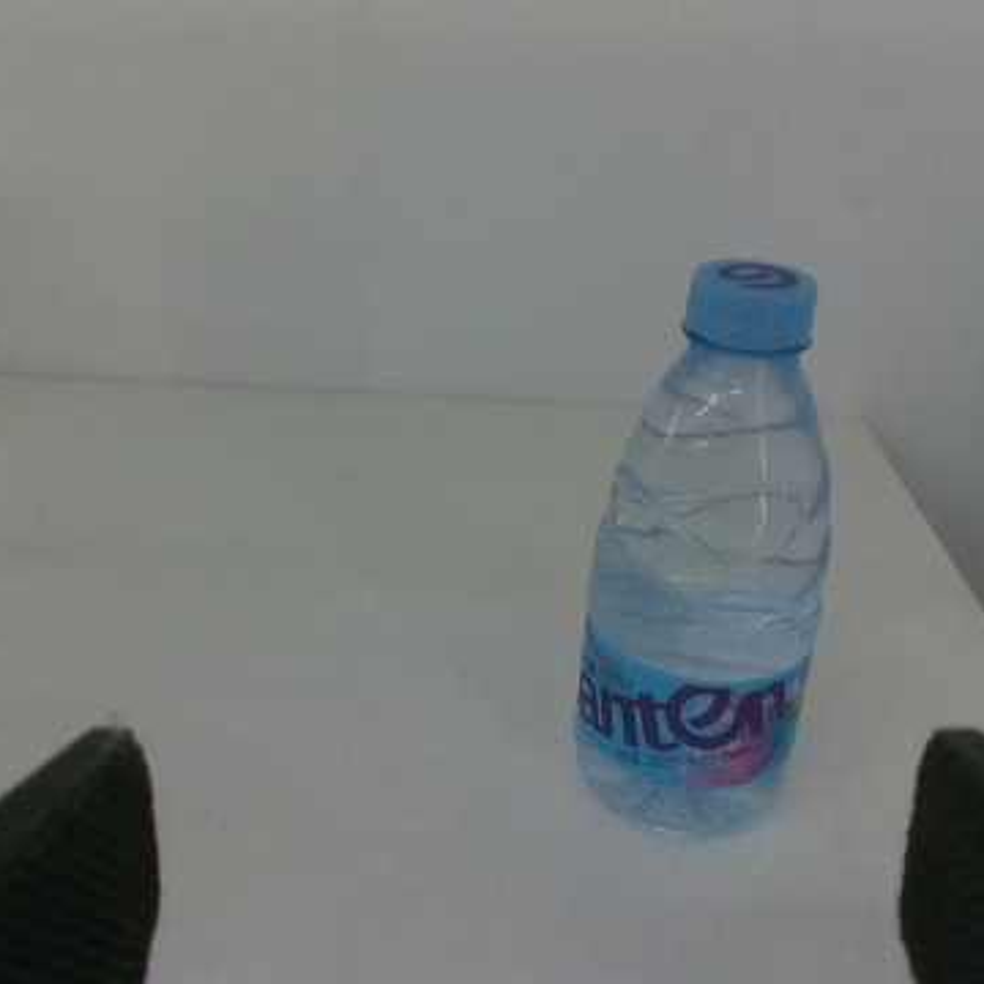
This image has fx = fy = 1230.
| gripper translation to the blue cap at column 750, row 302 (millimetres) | 62 right; 9 up; 201 forward |
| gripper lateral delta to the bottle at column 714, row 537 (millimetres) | 58 right |
